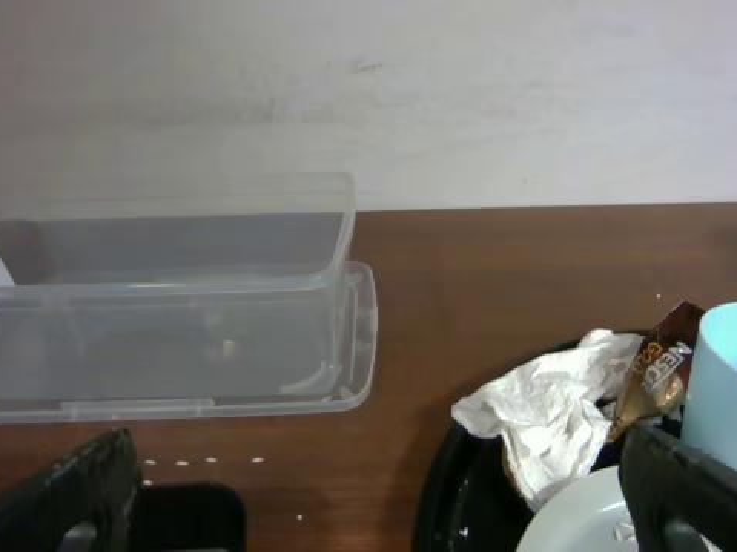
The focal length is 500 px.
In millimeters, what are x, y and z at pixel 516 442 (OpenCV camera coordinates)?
(76, 86, 254)

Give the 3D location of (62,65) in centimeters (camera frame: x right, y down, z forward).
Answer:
(-34.4, -23.7, 56.6)

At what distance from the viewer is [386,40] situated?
53.1 centimetres

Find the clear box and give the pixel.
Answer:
[135, 307]

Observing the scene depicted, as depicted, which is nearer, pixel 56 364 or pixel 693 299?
pixel 56 364

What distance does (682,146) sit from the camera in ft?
1.845

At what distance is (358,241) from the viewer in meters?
0.553

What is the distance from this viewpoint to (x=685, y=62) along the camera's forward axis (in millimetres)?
519

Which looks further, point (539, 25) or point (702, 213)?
point (702, 213)

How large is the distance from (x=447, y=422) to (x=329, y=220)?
0.216 meters

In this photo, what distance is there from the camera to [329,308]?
0.297m

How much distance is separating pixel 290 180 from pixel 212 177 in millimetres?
97

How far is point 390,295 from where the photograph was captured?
1.493 ft

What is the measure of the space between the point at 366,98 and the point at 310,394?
35.8 cm

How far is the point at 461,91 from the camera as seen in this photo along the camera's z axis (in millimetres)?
550

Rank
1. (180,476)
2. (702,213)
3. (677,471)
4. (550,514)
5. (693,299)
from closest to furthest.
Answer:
1. (677,471)
2. (550,514)
3. (180,476)
4. (693,299)
5. (702,213)

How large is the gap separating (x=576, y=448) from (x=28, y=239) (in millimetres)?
488

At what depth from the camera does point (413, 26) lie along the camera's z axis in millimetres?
522

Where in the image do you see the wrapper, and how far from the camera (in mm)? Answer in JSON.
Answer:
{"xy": [551, 414], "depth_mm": 266}
